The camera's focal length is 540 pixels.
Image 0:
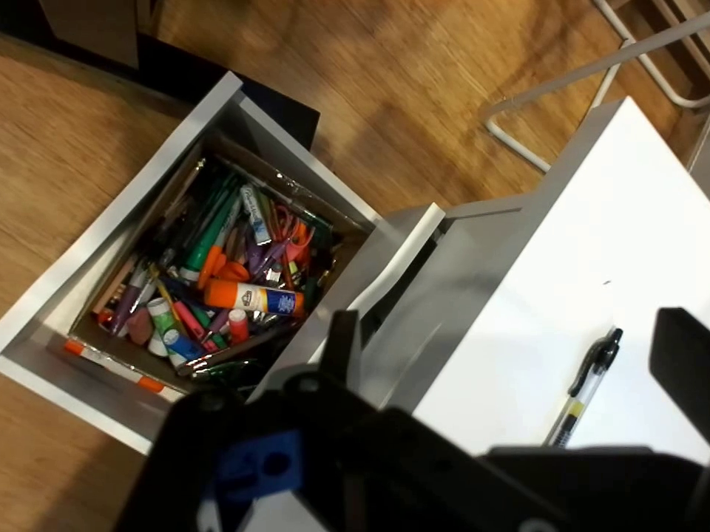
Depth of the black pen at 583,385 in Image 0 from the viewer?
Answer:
32.3cm
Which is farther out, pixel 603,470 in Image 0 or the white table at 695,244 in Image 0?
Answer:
the white table at 695,244 in Image 0
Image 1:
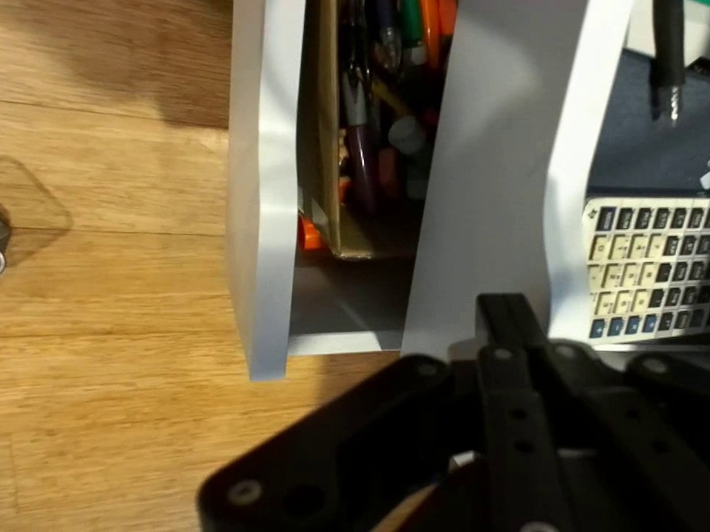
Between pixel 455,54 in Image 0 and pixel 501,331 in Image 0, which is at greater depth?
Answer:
pixel 455,54 in Image 0
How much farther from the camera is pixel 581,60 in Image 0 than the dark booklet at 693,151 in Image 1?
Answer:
100.0cm
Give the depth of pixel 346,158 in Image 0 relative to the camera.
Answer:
104.2cm
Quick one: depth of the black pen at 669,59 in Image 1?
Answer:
20.6cm
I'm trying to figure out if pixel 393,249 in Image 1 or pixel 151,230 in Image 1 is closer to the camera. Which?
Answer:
pixel 393,249 in Image 1
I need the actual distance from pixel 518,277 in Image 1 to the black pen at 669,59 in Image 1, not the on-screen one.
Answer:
11.5cm
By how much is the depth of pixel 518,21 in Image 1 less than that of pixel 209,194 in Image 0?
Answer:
40.8cm
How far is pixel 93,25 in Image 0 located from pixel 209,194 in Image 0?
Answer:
26.7cm
